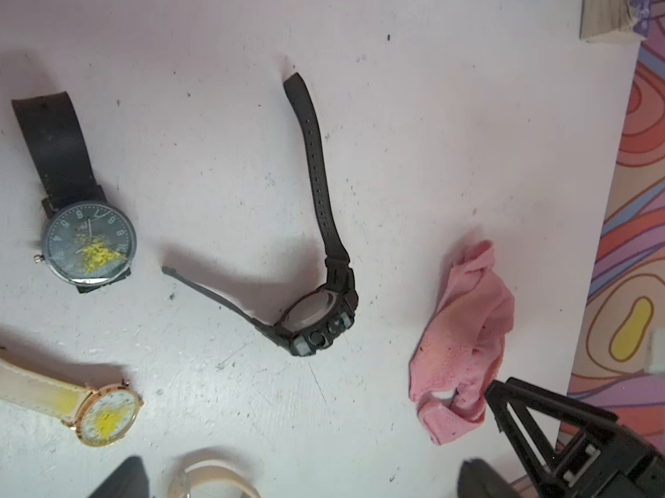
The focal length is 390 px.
[request] Would shifting the gripper slightly rightward, as seen by the camera, bring it nearer to the black watch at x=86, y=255?
[reply] no
[request] If you cropped rows off the top of the photo one at a time, which of the black watch or the beige wristwatch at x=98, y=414 would disappear first?
[reply] the black watch
[request] Reading the image from its top edge downward, does the black watch come after the beige wristwatch?
[reply] no
[request] Which half of the photo should I crop off to keep the black watch, left or right?
[reply] right
